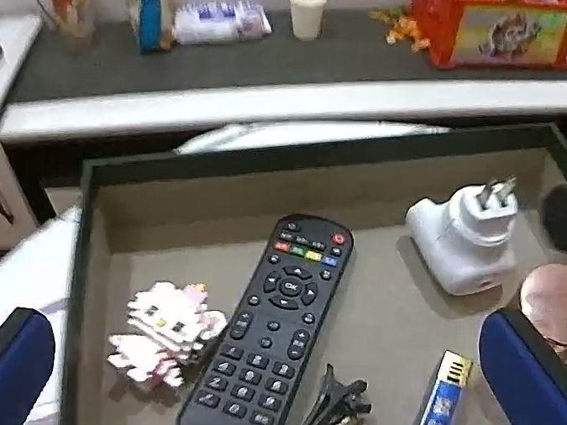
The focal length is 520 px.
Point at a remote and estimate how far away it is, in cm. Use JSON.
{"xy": [230, 423], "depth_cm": 20.7}
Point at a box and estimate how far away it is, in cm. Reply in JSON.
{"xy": [524, 33], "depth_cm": 92.9}
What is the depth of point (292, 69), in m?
0.97
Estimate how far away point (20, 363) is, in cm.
9.2
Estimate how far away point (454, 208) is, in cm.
25.3
